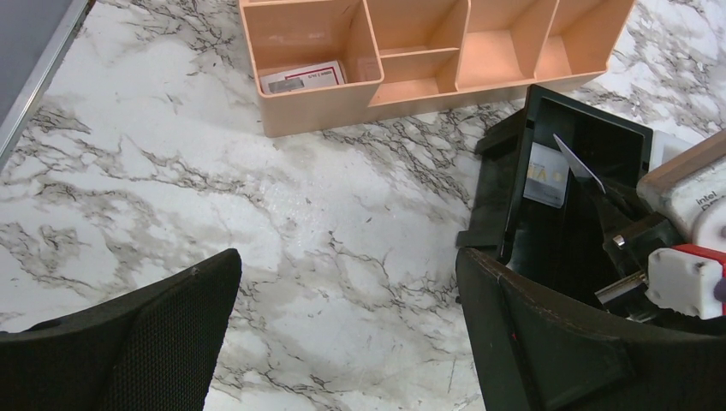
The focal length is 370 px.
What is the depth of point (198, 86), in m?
0.309
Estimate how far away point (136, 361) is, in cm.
8.0
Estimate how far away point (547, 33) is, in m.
0.309
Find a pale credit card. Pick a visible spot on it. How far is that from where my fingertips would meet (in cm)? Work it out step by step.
Where the fingertips would meet: pixel (348, 256), depth: about 14.9 cm
Pale credit card: pixel (548, 171), depth: about 36.6 cm
Forward = object depth - fingertip depth = 36.6 - 14.9 = 21.7 cm
Right of the fingertips: about 18.7 cm
Down from the fingertips: about -5.7 cm
Straight-line distance = sqrt(forward^2 + right^2 + down^2) = sqrt(21.7^2 + 18.7^2 + (-5.7)^2) = 29.2 cm
